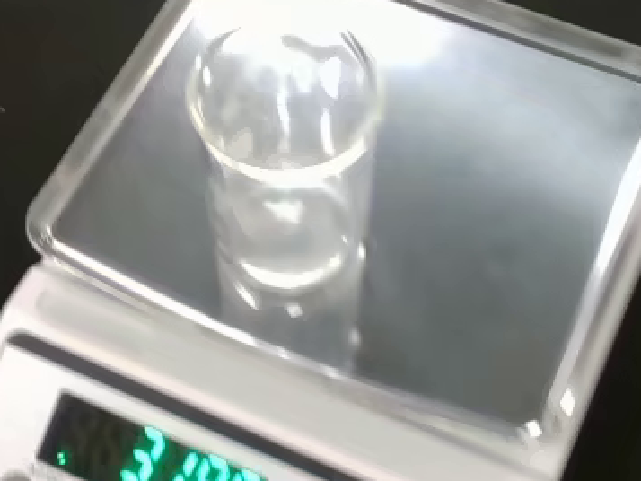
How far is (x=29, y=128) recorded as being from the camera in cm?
46.4

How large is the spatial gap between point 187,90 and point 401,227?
0.087 m

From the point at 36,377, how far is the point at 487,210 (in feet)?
0.527

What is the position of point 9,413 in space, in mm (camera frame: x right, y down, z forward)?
(-103, 58, 364)

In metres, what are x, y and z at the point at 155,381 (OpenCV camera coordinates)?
(-0.054, 0.046, 0.357)

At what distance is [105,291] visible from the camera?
1.206 ft

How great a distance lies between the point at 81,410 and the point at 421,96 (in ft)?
0.527

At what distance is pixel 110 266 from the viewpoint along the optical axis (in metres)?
0.353

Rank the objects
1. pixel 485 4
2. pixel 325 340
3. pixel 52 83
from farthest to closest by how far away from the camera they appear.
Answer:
pixel 52 83
pixel 485 4
pixel 325 340

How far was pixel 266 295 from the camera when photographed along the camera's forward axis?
353mm

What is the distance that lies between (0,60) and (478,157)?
223 millimetres

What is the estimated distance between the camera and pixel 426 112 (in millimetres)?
390

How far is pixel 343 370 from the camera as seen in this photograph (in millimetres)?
345

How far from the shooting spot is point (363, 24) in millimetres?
406

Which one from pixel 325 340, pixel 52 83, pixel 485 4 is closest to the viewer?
pixel 325 340

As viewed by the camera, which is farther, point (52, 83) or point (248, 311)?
point (52, 83)

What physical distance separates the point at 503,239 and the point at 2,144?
0.717ft

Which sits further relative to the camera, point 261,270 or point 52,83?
point 52,83

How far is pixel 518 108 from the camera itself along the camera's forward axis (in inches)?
15.36

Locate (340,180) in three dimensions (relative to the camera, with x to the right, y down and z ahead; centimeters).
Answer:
(0.6, -1.9, 35.4)

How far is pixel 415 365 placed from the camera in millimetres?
347

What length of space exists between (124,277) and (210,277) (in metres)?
0.027

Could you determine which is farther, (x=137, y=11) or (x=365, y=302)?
(x=137, y=11)
